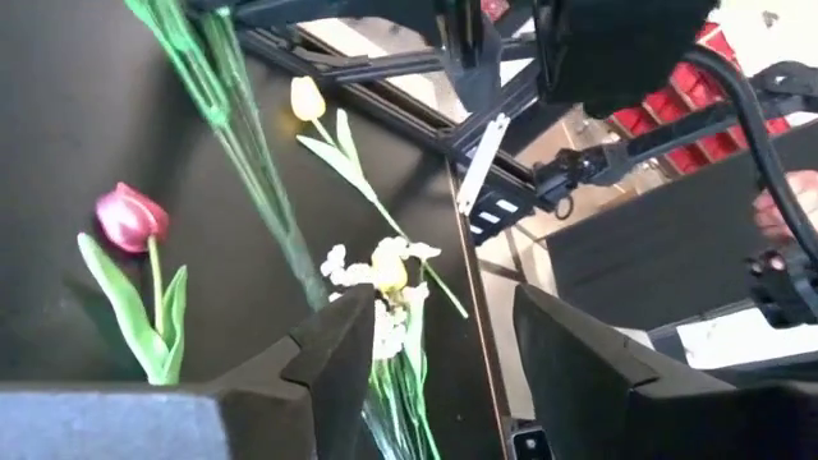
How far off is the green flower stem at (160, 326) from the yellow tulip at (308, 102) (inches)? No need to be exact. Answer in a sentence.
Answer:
The distance from the yellow tulip at (308, 102) to the green flower stem at (160, 326) is 11 inches.
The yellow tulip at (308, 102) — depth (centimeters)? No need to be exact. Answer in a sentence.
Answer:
The camera is separated from the yellow tulip at (308, 102) by 46 centimeters.
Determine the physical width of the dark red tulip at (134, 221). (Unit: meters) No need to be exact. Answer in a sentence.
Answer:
The width across the dark red tulip at (134, 221) works out to 0.04 meters.
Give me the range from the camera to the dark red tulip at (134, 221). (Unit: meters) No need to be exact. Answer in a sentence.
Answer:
The dark red tulip at (134, 221) has a depth from the camera of 0.27 meters.
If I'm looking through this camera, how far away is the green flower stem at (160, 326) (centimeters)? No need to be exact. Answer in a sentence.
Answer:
The depth of the green flower stem at (160, 326) is 26 centimeters.
